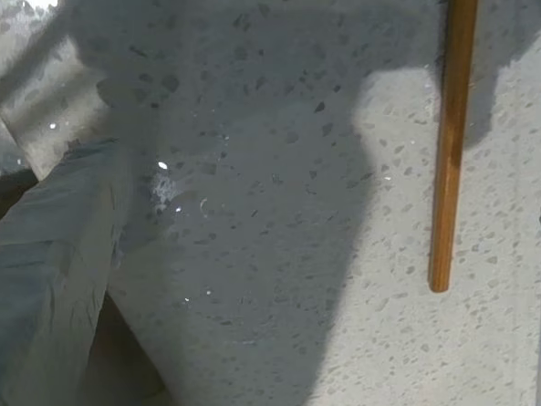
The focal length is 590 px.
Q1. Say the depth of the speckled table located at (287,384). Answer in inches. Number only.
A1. 9.6

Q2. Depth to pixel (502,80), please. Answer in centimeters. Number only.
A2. 17.5

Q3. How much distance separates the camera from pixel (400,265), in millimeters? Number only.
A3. 214

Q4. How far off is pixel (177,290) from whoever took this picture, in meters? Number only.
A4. 0.204

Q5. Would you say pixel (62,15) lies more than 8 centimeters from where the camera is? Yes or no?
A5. Yes.

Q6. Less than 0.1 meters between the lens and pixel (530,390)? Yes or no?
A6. No.

